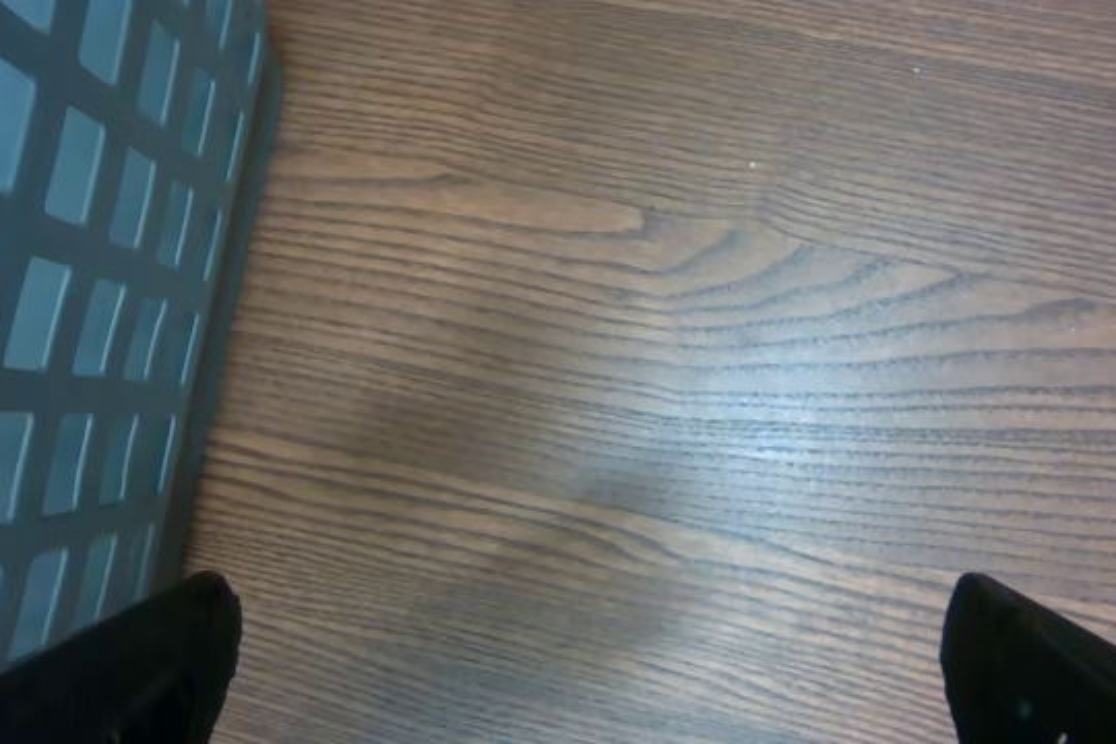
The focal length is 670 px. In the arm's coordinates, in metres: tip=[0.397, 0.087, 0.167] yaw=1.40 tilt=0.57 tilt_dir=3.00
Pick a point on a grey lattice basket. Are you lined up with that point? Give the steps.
Grey lattice basket: at (98, 102)
Spot straight below the gripper: (586, 509)
Error right in the picture: about -0.120 m
Error up in the picture: about 0.106 m
Picture right, in the arm's axes = (cos(yaw), sin(yaw)) = (cos(1.40), sin(1.40)) = (0.170, 0.985)
Picture up, in the arm's axes = (-sin(yaw), cos(yaw)) = (-0.985, 0.170)
Move = error right * picture right + error up * picture up = -0.120 * (0.170, 0.985) + 0.106 * (-0.985, 0.170) = (-0.125, -0.100) m
Target = tip + move = (0.397, 0.087) + (-0.125, -0.100) = (0.272, -0.013) m
Distance to move = sqrt((-0.125)^2 + (-0.100)^2) = 0.160 m
Lined up (within 0.02 m)? 0.160 >= 0.02, so no
